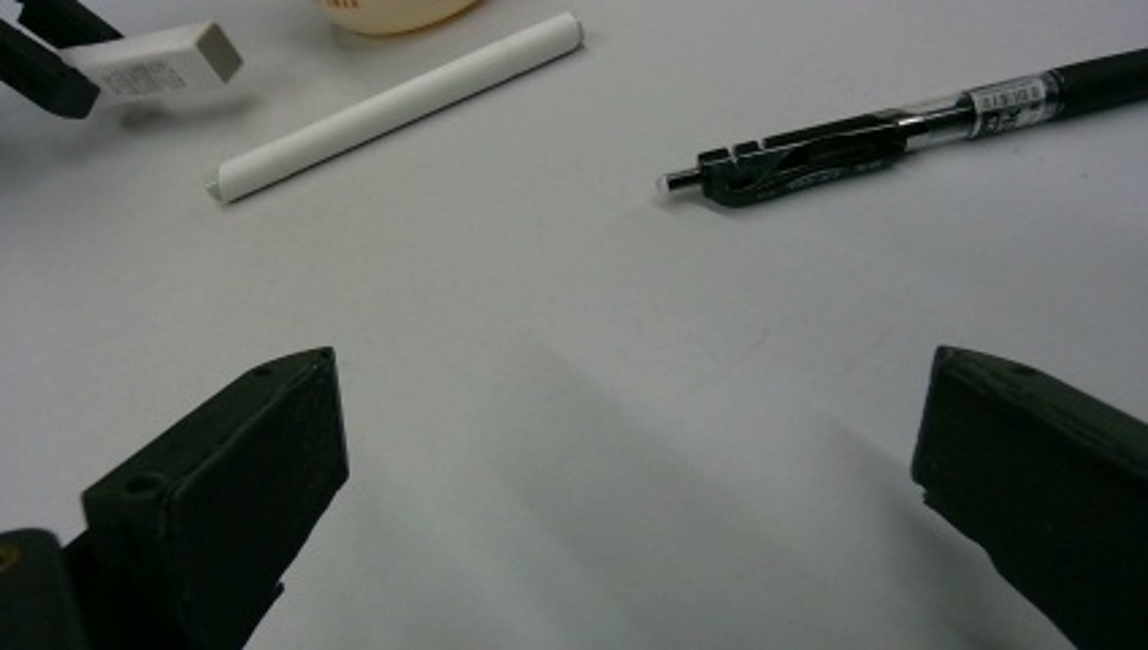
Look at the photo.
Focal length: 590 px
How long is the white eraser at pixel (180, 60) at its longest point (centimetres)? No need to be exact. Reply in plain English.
The physical length of the white eraser at pixel (180, 60) comes to roughly 6 cm.

